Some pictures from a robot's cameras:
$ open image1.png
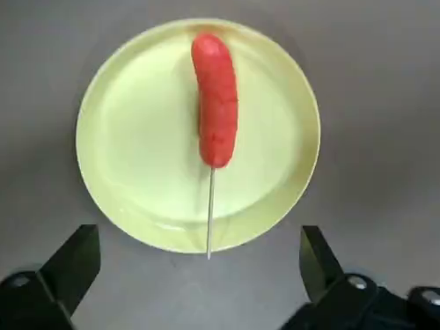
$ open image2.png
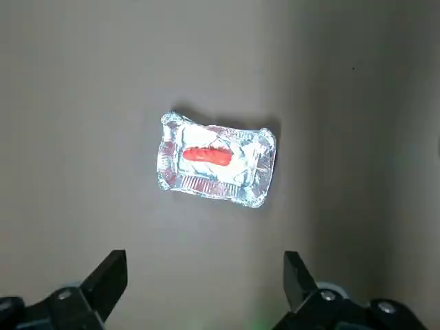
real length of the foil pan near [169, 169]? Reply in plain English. My estimate is 22.3 cm.
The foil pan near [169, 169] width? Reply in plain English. Around 14.3 cm across.
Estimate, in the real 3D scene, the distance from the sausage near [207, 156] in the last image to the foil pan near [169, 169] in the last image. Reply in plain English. It's about 8.0 cm.
